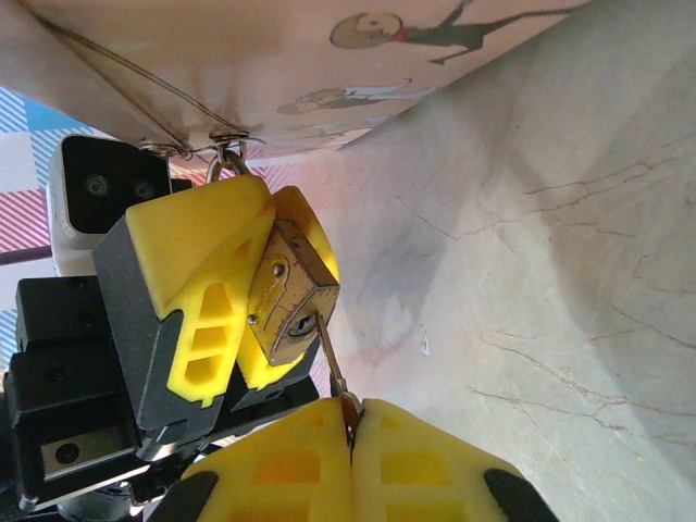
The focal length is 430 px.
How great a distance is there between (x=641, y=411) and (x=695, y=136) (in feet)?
0.162

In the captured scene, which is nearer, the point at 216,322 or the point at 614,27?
the point at 614,27

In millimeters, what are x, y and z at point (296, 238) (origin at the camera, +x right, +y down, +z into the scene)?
(-12, -6, 107)

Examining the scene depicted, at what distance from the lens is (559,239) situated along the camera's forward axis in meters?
0.092

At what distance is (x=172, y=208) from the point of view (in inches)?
4.27

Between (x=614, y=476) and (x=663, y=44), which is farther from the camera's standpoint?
(x=614, y=476)

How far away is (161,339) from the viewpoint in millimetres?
102

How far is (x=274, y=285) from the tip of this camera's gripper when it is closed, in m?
0.037

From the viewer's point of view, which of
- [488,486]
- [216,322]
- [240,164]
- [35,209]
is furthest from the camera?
[35,209]

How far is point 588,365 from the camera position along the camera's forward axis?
89 millimetres

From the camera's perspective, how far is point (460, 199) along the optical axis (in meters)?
0.129

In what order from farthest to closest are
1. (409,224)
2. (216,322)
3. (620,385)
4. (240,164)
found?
(409,224), (240,164), (216,322), (620,385)

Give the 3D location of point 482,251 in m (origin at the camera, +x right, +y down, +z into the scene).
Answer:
(0.040, -0.003, 0.122)

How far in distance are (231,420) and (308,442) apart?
83 millimetres

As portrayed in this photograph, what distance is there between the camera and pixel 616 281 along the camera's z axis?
8.0cm

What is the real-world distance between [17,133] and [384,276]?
0.696 metres

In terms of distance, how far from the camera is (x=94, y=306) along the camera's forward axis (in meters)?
0.144

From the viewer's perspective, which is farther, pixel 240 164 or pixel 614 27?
pixel 240 164

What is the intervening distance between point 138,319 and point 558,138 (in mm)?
107

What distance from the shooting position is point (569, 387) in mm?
96

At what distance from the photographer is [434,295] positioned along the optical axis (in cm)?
15.6

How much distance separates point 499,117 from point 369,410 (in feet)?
0.250

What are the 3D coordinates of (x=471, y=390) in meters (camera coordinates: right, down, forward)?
(0.042, 0.042, 0.140)

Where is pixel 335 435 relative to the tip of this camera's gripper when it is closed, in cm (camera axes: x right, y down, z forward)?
(-0.3, -0.5, -1.8)

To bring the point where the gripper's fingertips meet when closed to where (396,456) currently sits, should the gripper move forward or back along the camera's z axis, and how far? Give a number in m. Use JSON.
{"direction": "back", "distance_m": 0.022}

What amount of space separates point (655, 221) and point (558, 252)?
0.023 meters

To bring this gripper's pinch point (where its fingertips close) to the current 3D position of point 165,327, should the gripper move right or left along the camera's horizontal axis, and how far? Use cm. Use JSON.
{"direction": "left", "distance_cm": 4.3}
